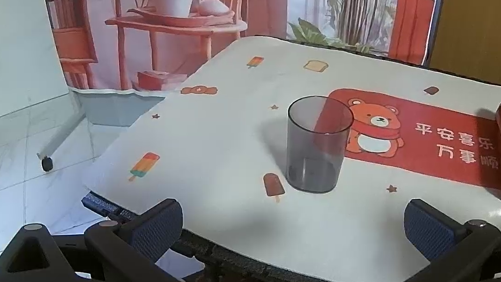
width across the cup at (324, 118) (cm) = 5.9
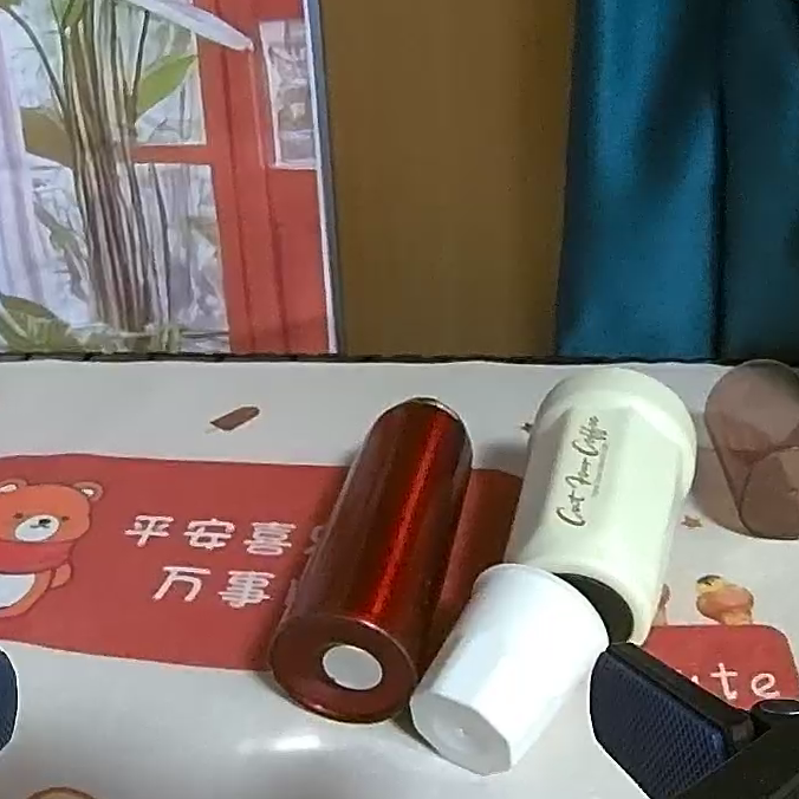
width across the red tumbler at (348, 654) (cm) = 5.7
